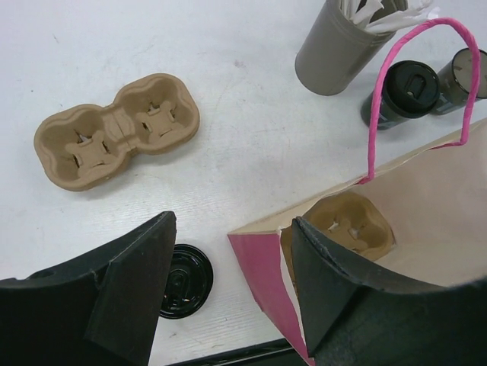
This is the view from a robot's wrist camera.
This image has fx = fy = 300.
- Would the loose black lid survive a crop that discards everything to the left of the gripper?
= no
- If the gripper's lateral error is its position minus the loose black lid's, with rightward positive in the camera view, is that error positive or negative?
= positive
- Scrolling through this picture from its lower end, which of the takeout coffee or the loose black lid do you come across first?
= the loose black lid
